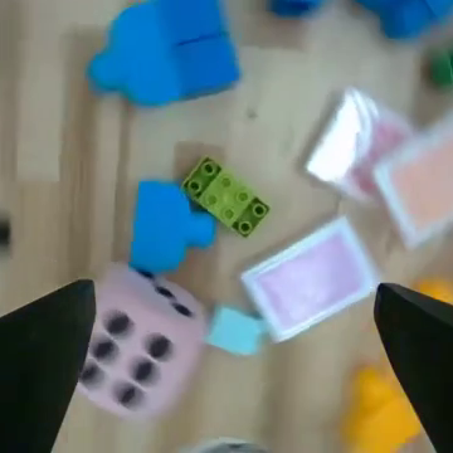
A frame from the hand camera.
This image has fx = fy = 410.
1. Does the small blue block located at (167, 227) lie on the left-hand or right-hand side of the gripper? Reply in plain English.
The small blue block located at (167, 227) lies to the gripper's left.
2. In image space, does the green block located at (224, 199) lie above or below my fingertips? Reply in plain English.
In the 2D image, the green block located at (224, 199) is above the fingertips.
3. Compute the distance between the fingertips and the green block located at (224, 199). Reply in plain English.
Right now, the green block located at (224, 199) is 7.7 in from the gripper tips.
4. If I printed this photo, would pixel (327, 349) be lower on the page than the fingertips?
Yes.
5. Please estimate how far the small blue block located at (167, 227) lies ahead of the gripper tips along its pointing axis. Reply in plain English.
For the fingertips to be even with the small blue block located at (167, 227), the arm must advance 7.0 in.
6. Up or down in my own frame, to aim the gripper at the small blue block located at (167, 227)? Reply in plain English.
To aim directly at the small blue block located at (167, 227), the end effector must shift, in its own frame, down.
